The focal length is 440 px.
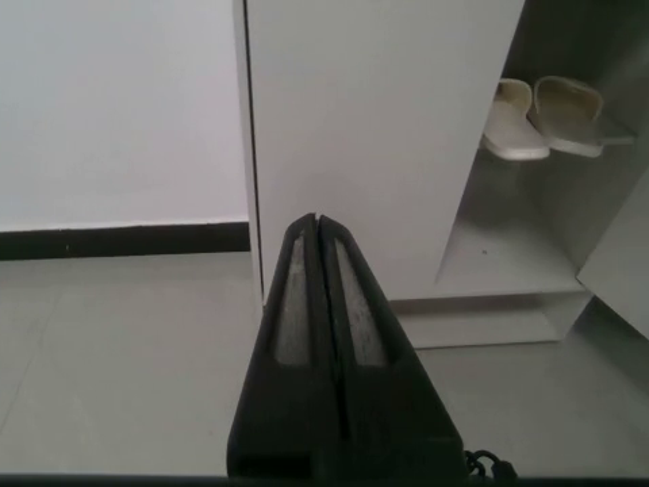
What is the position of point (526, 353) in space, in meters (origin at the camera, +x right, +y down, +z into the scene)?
(0.310, 0.170, 0.716)

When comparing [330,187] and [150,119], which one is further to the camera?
[150,119]

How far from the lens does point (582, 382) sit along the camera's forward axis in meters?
0.687

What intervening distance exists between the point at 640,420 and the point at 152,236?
2.619ft

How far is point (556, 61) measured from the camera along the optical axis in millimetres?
669

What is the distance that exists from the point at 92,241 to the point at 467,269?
63.2cm

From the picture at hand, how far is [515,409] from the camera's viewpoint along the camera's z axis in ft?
2.123

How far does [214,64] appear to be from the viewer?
612 millimetres

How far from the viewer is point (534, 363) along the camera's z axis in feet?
2.307

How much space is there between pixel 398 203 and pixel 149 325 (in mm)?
454

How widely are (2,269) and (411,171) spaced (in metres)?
0.756

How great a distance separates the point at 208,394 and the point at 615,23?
0.709 m

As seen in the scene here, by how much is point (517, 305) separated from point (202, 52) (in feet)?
2.036

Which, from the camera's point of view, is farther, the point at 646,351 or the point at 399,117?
the point at 646,351

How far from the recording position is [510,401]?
65.5cm

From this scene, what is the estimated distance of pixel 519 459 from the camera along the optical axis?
1.947ft

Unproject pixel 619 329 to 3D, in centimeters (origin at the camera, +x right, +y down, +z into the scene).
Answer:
(47.5, 13.9, 76.2)

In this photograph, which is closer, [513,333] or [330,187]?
[330,187]

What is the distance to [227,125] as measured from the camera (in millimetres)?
674

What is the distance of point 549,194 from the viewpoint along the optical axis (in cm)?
71.5

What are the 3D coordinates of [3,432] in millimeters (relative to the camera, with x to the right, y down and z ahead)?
(-432, 254, 554)
